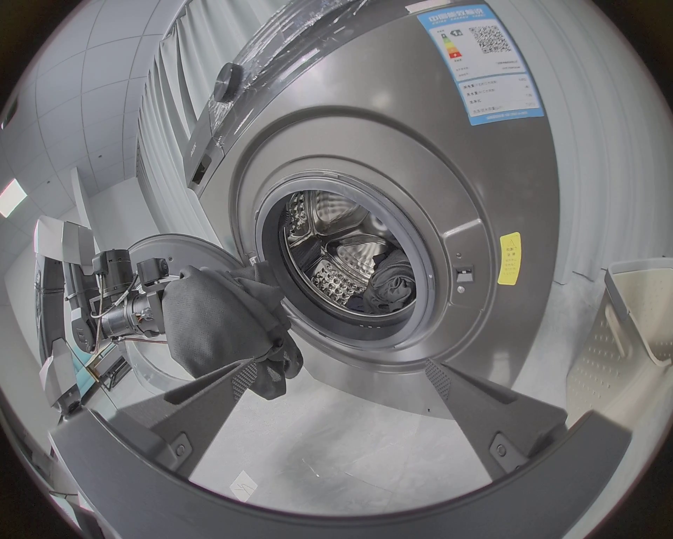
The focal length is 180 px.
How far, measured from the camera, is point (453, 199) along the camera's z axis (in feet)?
0.457

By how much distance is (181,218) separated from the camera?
133.4cm

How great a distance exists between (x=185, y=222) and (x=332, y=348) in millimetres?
1749

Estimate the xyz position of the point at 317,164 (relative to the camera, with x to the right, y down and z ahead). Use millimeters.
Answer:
(-23, -120, 191)

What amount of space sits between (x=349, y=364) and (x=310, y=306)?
0.163 metres

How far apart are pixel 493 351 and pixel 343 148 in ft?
1.023

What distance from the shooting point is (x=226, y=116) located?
0.188 meters

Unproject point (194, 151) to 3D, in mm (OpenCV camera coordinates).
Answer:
(-298, -245, 276)

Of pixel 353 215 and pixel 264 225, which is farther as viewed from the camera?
pixel 353 215

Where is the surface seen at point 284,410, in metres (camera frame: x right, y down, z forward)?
(-0.198, 0.530, 0.559)

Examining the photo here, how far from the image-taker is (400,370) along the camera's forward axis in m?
0.311

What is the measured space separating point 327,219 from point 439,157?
476 millimetres

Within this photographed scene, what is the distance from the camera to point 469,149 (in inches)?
4.25

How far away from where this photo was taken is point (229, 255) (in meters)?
0.362

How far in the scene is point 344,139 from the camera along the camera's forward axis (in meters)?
0.159

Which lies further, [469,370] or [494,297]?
[469,370]

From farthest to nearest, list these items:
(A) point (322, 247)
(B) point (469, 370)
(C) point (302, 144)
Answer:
(A) point (322, 247) > (B) point (469, 370) > (C) point (302, 144)

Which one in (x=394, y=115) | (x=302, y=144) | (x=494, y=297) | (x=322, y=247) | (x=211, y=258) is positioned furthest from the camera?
(x=322, y=247)

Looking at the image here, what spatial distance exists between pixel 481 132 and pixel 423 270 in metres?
0.143

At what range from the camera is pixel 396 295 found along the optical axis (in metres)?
0.355

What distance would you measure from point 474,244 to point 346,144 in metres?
0.160

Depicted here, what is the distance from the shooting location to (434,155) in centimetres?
12.7
